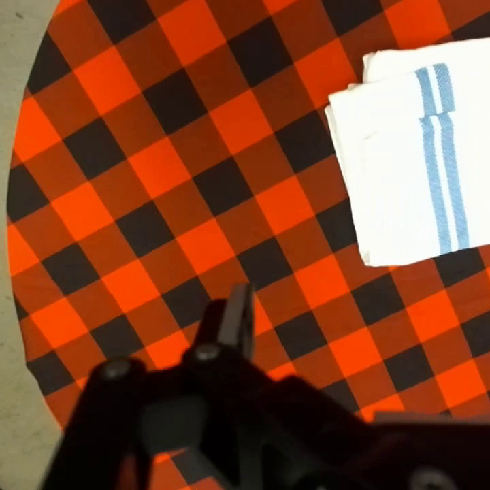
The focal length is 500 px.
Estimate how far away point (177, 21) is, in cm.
39.3
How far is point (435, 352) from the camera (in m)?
0.483
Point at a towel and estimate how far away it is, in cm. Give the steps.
Position in the image: (452, 133)
Edges: (439, 45), (470, 246)
Size in pixels = sqrt((470 - 439)^2 + (246 - 45)^2) = 203 px
True size: about 15.7 cm
Distance = focal length * true size / size in pixels = 500 * 15.7 / 203 = 38.7 cm
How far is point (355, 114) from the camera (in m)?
0.376
